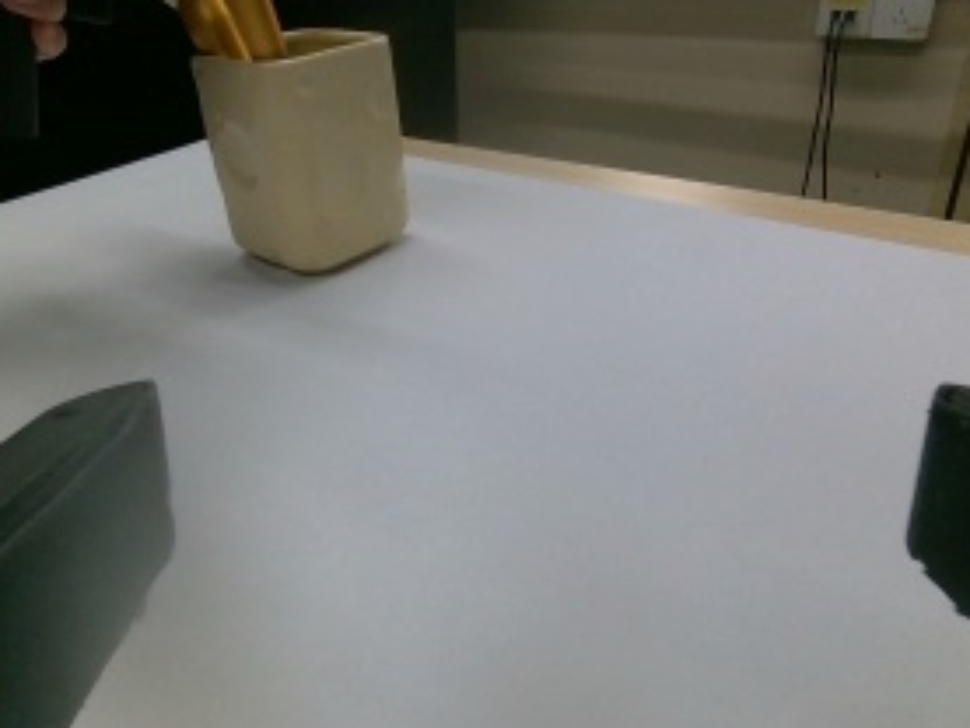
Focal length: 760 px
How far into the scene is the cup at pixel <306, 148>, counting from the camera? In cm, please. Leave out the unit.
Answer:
36.1
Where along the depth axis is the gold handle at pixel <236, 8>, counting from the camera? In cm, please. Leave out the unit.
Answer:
36.9
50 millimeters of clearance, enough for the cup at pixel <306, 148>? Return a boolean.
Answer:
False
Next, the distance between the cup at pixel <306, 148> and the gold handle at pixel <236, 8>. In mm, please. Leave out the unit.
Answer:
80
